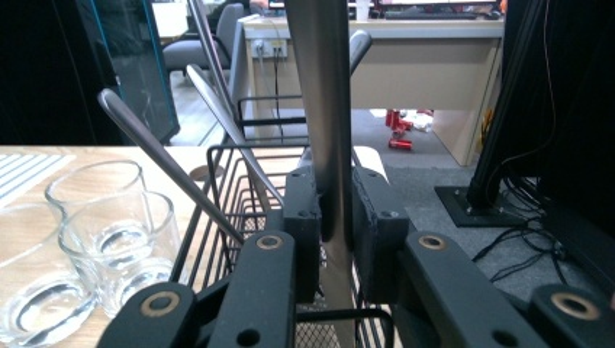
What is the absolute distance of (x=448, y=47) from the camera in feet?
4.845

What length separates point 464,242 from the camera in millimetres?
1249

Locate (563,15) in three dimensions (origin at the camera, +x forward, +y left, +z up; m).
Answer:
(0.969, -0.796, 0.491)

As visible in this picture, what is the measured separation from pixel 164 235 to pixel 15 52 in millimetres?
1490

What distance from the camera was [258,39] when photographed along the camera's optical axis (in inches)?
58.22

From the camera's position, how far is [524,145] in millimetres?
1214

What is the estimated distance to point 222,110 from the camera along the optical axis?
0.781ft

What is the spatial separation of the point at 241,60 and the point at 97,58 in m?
0.617

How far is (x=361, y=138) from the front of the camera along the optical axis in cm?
212.2

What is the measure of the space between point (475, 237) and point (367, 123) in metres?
1.268

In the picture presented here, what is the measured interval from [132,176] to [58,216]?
0.221 ft

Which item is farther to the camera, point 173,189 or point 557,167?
point 557,167

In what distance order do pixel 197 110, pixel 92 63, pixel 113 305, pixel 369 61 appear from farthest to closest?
1. pixel 197 110
2. pixel 369 61
3. pixel 92 63
4. pixel 113 305

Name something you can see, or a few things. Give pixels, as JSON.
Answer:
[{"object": "flat steel utensil", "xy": [324, 87]}]

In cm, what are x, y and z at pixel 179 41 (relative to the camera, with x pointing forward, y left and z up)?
(308.4, 125.0, 130.4)

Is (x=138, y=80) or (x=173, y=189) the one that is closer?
(x=173, y=189)

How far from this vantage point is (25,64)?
3.983ft

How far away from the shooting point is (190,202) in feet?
1.262
